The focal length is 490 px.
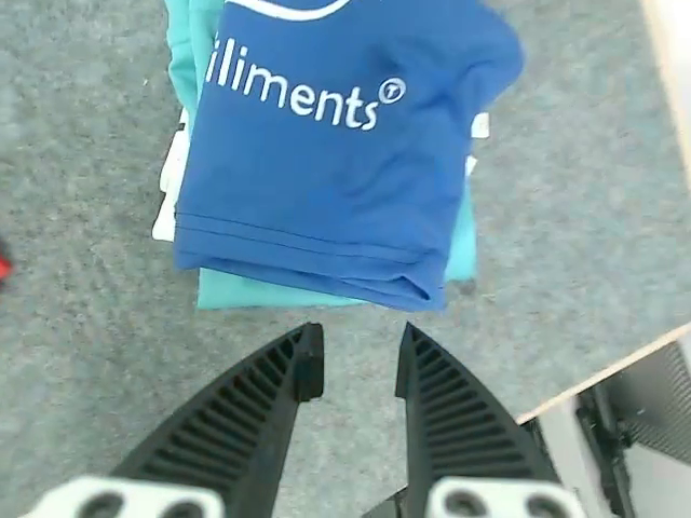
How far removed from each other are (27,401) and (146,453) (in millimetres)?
230

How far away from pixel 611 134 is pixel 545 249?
9.6 cm

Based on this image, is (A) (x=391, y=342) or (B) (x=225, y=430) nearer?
(B) (x=225, y=430)

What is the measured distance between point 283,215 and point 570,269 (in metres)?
0.22

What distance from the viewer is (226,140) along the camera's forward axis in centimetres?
21.5

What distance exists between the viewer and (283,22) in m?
0.22

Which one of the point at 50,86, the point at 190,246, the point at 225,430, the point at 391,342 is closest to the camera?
the point at 225,430

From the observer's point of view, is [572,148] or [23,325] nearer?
[23,325]

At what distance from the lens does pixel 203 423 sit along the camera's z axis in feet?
0.30

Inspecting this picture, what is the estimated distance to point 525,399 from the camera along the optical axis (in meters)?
0.34

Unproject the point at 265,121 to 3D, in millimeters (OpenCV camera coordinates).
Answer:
(-41, -63, 221)

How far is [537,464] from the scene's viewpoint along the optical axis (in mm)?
84

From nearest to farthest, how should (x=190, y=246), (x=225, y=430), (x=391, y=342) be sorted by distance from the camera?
(x=225, y=430)
(x=190, y=246)
(x=391, y=342)

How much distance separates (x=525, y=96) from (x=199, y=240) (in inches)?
9.32

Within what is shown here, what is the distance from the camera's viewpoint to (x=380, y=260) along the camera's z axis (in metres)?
0.23

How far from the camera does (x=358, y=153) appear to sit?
0.777 feet

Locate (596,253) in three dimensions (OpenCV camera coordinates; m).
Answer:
(0.173, -0.005, 0.351)

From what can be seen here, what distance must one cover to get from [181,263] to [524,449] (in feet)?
0.57

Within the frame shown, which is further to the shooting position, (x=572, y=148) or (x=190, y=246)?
(x=572, y=148)

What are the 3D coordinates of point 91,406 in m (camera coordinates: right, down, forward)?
(-0.145, 0.080, 0.267)

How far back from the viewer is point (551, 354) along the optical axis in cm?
34.6

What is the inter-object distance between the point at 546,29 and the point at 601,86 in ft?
0.19

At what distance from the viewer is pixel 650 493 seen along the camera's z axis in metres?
0.96
